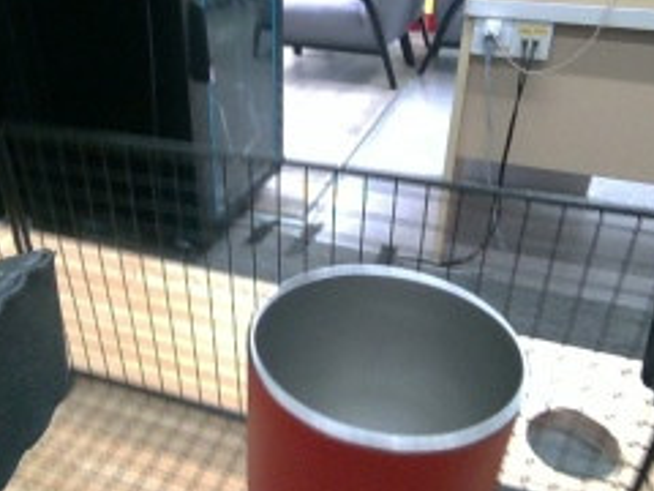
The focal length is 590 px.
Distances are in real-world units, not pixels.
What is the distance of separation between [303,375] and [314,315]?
0.94 inches

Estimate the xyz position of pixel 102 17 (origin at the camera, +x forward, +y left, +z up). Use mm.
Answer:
(1269, 495, 501)

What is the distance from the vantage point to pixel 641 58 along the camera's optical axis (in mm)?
1299

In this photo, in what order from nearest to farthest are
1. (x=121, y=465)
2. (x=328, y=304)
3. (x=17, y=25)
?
(x=328, y=304)
(x=121, y=465)
(x=17, y=25)

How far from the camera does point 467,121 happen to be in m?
1.47

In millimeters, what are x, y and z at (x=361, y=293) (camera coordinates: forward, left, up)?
(220, -12, -18)

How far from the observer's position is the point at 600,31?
1.29m

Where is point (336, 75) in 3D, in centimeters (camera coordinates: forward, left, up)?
(339.1, -5.3, 98.0)

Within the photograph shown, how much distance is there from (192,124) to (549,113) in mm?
838

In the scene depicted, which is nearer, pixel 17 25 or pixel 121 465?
pixel 121 465

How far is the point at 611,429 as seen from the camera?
0.34 m

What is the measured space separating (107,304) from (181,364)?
9.2 cm

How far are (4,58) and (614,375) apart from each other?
1391 mm

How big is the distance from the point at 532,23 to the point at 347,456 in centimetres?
136.3

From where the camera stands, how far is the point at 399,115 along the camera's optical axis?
2764mm

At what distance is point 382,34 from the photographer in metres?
3.22

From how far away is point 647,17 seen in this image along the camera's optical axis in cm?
124.8

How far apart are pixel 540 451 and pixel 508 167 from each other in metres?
1.46

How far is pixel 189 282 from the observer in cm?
46.4

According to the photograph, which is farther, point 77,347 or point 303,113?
point 303,113

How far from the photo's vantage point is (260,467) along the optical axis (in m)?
0.18

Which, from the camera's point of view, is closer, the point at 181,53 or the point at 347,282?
the point at 347,282

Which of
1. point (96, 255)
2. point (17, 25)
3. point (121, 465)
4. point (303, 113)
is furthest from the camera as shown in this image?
point (303, 113)
